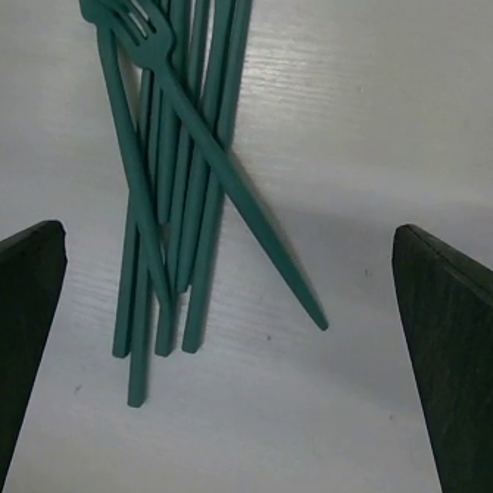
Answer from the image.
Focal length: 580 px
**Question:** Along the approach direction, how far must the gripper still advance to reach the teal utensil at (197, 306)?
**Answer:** 3.4 centimetres forward.

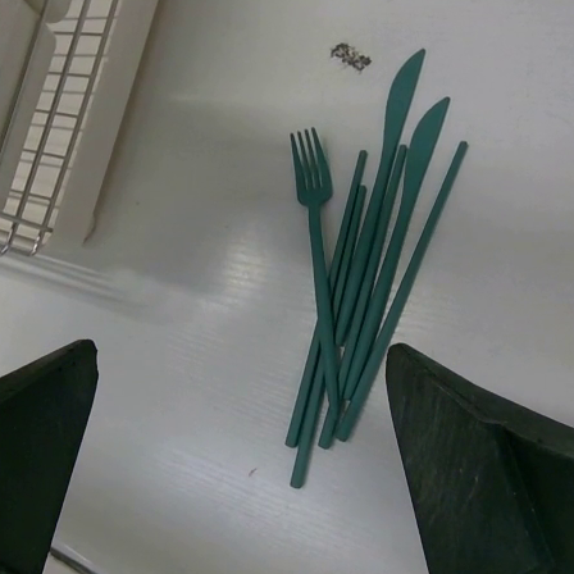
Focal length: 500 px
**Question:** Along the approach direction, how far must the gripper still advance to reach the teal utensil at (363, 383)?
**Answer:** 6.7 centimetres forward.

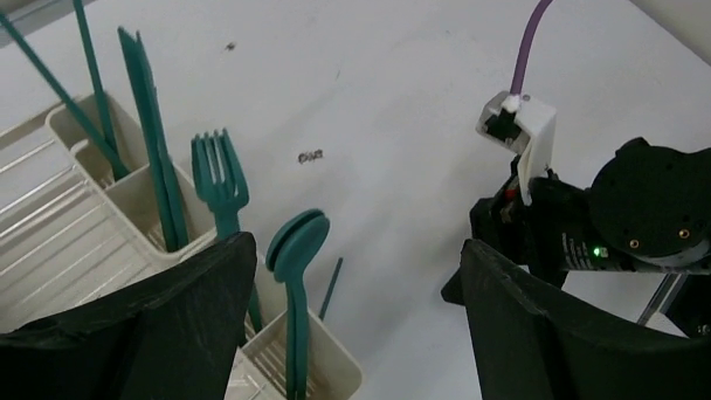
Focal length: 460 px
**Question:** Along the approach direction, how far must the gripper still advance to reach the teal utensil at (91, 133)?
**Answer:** 14.1 centimetres forward.

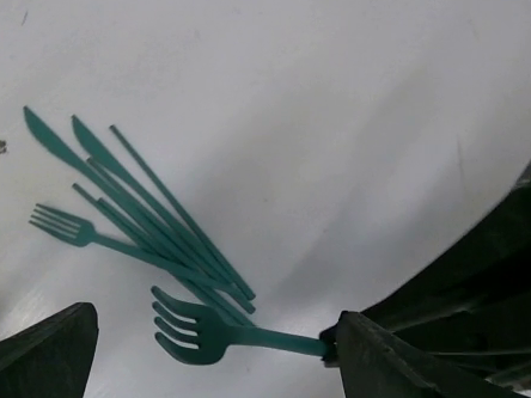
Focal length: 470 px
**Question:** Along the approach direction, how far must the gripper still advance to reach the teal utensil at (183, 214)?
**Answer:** 20.4 centimetres forward.

